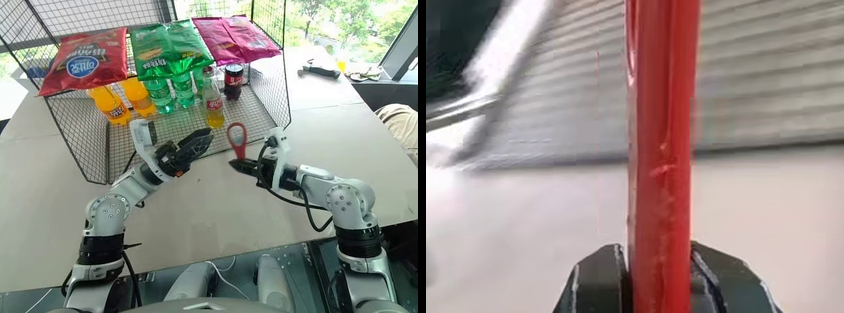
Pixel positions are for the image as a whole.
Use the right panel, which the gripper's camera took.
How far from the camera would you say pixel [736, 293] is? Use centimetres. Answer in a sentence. From the lens, pixel [736, 293] is about 7.5 cm away.
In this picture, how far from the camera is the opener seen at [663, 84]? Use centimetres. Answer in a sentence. Along the camera's viewing axis, the opener seen at [663, 84] is 6.5 cm out.
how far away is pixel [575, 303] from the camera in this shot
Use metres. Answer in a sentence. In camera coordinates, pixel [575, 303] has a depth of 0.073 m.
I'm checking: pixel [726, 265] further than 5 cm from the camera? yes
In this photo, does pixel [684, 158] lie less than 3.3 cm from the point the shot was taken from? no
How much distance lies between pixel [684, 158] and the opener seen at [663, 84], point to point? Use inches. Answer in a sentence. The distance separating pixel [684, 158] and the opener seen at [663, 84] is roughly 0.3 in.
